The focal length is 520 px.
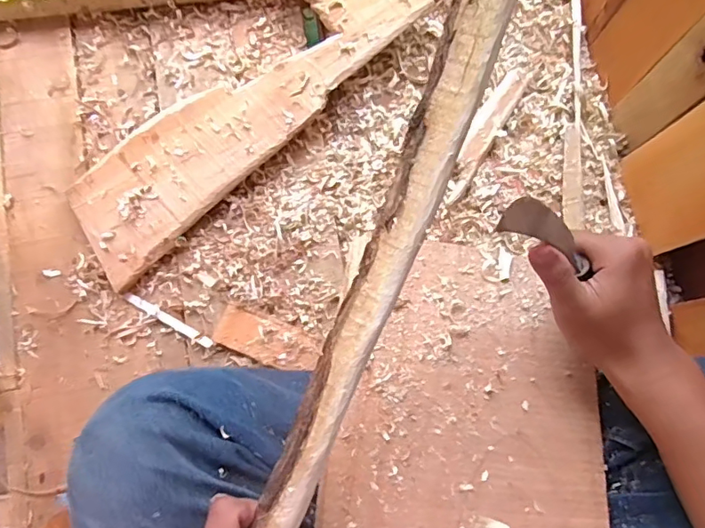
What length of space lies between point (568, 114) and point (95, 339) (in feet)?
1.895

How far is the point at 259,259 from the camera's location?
57.7 centimetres

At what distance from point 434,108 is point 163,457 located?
247 millimetres

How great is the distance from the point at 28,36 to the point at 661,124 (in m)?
0.700

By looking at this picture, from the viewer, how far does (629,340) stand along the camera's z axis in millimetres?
319

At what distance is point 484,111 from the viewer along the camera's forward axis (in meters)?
0.584

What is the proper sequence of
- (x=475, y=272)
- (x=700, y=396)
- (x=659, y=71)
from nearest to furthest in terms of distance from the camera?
(x=700, y=396) < (x=475, y=272) < (x=659, y=71)

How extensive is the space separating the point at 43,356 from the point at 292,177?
1.057 ft

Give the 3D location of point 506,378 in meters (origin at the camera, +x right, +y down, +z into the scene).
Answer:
(0.112, 0.083, 0.370)

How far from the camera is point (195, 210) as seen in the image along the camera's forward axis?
0.568 metres

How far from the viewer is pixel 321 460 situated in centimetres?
26.8

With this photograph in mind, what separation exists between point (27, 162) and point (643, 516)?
0.679 metres

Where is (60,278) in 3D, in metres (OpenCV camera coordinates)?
(-0.309, 0.016, 0.574)

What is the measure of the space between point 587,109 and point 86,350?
0.618 m

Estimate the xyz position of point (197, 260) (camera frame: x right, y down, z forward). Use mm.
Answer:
(-167, -4, 576)

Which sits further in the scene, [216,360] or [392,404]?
[216,360]

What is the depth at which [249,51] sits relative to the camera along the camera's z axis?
0.621m

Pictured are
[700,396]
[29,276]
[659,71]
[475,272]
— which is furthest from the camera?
[29,276]

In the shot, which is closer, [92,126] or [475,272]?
[475,272]

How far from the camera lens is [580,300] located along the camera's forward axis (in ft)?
1.016

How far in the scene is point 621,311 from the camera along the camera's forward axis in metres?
0.312

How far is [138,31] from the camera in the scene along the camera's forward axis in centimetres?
62.5

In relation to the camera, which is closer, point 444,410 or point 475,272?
point 444,410
